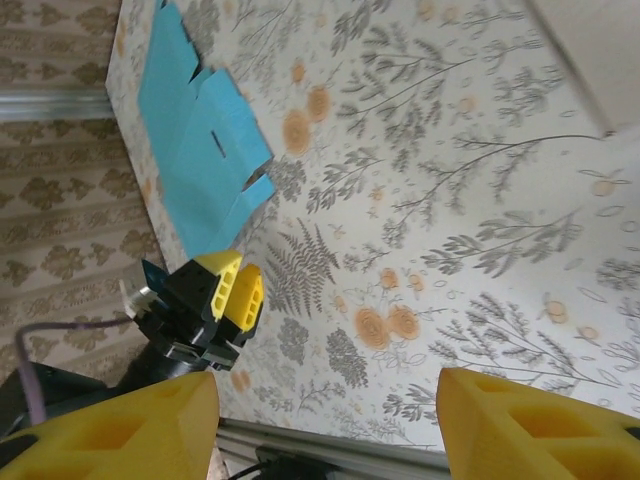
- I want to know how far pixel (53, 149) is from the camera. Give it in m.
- From where the picture was taken, pixel (53, 149) is about 0.781 m away.
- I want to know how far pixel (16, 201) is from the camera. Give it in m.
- From where the picture was taken, pixel (16, 201) is about 0.720 m away.
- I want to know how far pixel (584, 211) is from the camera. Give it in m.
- From where the picture was taken, pixel (584, 211) is about 0.205 m away.
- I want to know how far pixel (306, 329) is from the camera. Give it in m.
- From where the picture was taken, pixel (306, 329) is about 0.435 m away.
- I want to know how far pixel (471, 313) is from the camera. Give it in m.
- From where the picture was taken, pixel (471, 313) is about 0.271 m away.
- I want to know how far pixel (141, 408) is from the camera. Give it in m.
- From where the picture was taken, pixel (141, 408) is about 0.072 m away.
